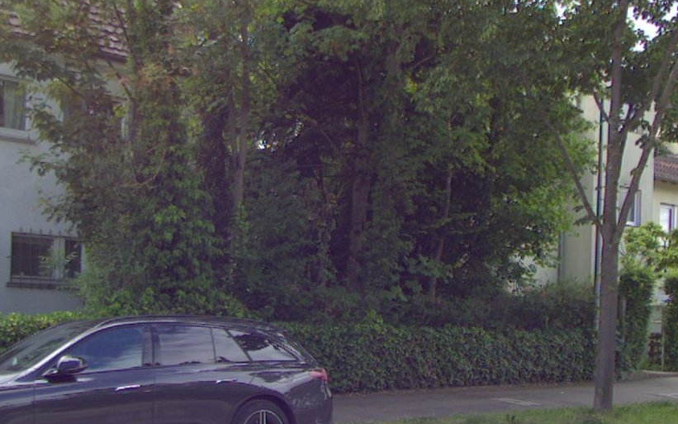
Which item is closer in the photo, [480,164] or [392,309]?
[392,309]

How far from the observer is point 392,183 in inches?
612

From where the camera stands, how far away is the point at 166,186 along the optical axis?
40.0ft

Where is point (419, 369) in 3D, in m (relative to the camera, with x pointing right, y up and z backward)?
(1.47, -2.82, -15.15)

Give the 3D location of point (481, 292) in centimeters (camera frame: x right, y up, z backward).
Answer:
(302, -170, -1790)

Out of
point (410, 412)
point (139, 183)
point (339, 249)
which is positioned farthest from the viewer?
point (339, 249)

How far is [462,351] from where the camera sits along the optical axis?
1589cm

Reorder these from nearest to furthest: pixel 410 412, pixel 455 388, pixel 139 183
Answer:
pixel 410 412 → pixel 139 183 → pixel 455 388

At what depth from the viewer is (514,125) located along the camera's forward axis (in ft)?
42.7

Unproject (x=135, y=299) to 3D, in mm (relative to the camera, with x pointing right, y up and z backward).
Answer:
(-2978, -1216, -11630)

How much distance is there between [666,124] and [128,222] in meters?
8.93

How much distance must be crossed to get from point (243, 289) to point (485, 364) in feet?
18.4

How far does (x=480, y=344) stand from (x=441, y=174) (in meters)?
3.36

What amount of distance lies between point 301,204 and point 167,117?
118 inches

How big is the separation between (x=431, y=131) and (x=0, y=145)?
27.7 ft

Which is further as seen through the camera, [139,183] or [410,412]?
[139,183]

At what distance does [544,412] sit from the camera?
11.4 meters

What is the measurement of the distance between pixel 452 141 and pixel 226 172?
4574 millimetres

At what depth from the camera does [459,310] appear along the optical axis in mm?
15814

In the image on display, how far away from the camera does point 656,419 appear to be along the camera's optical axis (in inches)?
442

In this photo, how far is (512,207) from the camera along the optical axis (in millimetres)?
16351

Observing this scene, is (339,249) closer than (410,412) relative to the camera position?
No

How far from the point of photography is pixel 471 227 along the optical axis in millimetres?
17915
